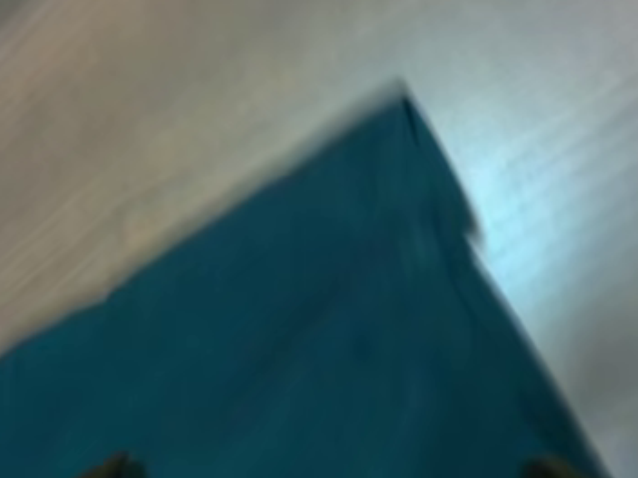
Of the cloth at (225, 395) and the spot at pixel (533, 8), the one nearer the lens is the spot at pixel (533, 8).
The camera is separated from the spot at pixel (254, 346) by 30.3 centimeters.
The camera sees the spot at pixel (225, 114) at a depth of 31.5 centimeters.
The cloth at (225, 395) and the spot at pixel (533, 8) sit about 23.9 centimeters from each other.
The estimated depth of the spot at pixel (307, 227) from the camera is 29.6 centimeters.
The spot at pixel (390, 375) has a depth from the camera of 27.7 centimeters.
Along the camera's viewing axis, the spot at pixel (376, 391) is 27.9 centimeters out.
